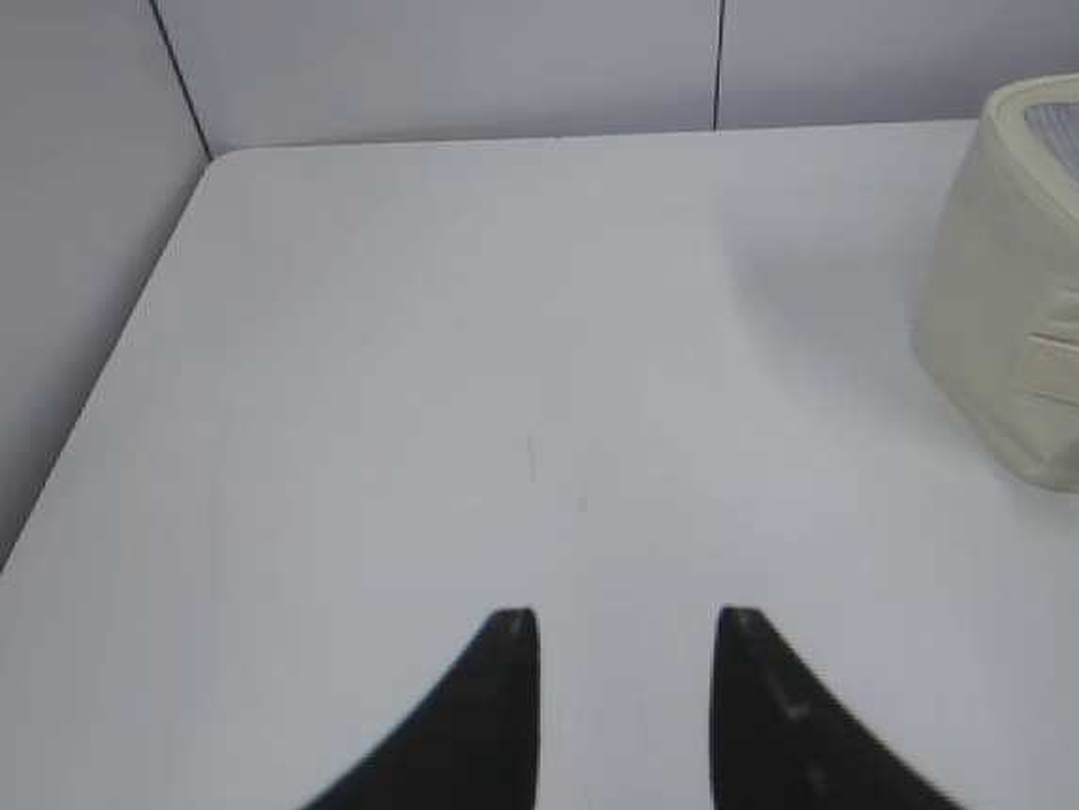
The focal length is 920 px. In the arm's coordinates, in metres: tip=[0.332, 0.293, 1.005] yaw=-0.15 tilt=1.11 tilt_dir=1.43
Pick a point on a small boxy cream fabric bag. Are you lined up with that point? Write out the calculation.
Small boxy cream fabric bag: at (1061, 328)
Going straight down, the gripper lands: below the image
Gap right in the image: about 0.186 m
Gap up in the image: about 0.236 m
Image right, in the arm's axes = (cos(yaw), sin(yaw)) = (cos(-0.15), sin(-0.15)) = (0.989, -0.149)
Image up, in the arm's axes = (-sin(yaw), cos(yaw)) = (0.149, 0.989)
Move = gap right * image right + gap up * image up = 0.186 * (0.989, -0.149) + 0.236 * (0.149, 0.989) = (0.219, 0.206) m
Goal = tip + move = (0.332, 0.293) + (0.219, 0.206) = (0.551, 0.499) m
Distance to move = sqrt(0.219^2 + 0.206^2) = 0.301 m
Lined up (within 0.02 m)? 0.301 >= 0.02, so no
